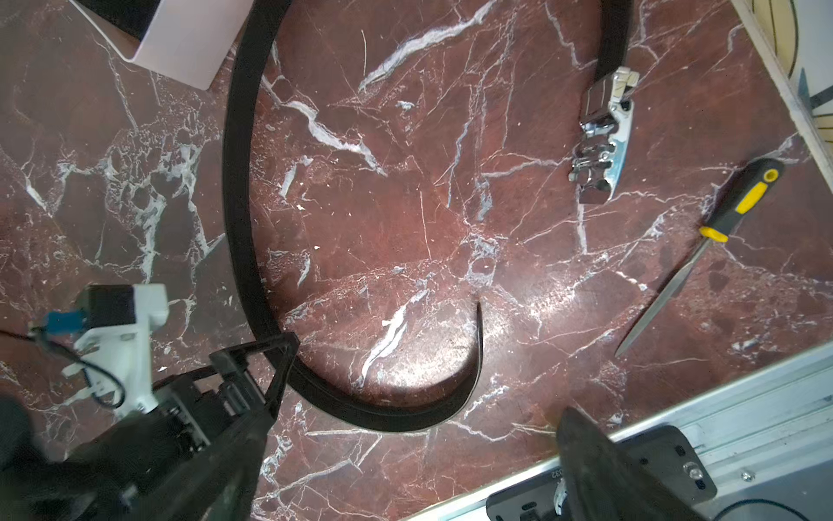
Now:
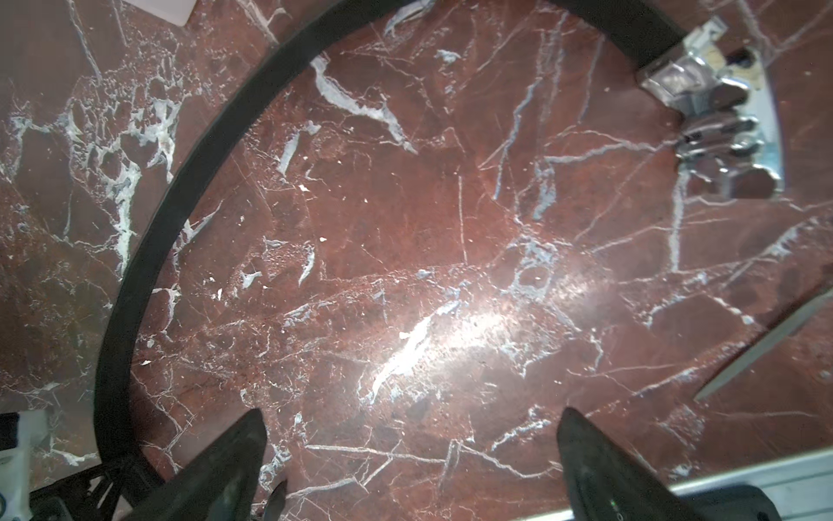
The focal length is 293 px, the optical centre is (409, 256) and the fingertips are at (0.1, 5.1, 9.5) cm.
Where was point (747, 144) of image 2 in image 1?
[606, 161]
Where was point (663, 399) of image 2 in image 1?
[592, 358]
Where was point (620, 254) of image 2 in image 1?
[544, 243]
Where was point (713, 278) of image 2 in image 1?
[613, 257]
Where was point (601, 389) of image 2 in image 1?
[545, 354]
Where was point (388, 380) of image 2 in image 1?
[375, 363]
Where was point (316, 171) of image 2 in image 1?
[310, 193]
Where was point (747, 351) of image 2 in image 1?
[646, 312]
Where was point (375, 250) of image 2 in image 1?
[358, 253]
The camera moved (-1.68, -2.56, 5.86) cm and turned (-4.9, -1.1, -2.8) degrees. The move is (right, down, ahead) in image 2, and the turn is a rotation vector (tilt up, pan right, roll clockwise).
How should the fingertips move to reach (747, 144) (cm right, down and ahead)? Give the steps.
In image 1: (606, 161)
Lens distortion: small
With the camera's turn undone = (606, 161) rotated by (4.9, 1.1, 2.8) degrees = (626, 141)
Disparity in x = 626 - 747 = -121 px
Pixels from centre = 626 - 409 = 217 px
Depth = (focal length * move right - pixels from centre * move ahead) / disparity = (293 * (-1.68) - 217 * 5.86) / (-121) = (-492.24 - 1271.62) / (-121) = -1763.86 / (-121) = 14.6 cm
Right of the camera: about 16.9 cm
Down from the camera: about -5.2 cm
From the fingertips = (right, down, depth) - fingertips = (16.9, -5.2, 14.6) - (0.1, 5.1, 9.5) = (16.8, -10.3, 5.1) cm
Between the fingers? no
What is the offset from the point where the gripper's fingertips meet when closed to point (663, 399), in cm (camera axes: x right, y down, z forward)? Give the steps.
In image 1: (592, 358)
Lens distortion: small
With the camera's turn undone = (592, 358) rotated by (4.9, 1.1, 2.8) degrees = (590, 340)
Disparity in x = 590 - 663 = -73 px
Pixels from centre = 590 - 409 = 181 px
Depth = (focal length * move right - pixels from centre * move ahead) / disparity = (293 * (-1.68) - 181 * 5.86) / (-73) = (-492.24 - 1060.66) / (-73) = -1552.9 / (-73) = 21.3 cm
Right of the camera: about 18.6 cm
Down from the camera: about 9.7 cm
From the fingertips = (right, down, depth) - fingertips = (18.6, 9.7, 21.3) - (0.1, 5.1, 9.5) = (18.5, 4.6, 11.8) cm
Between the fingers? no
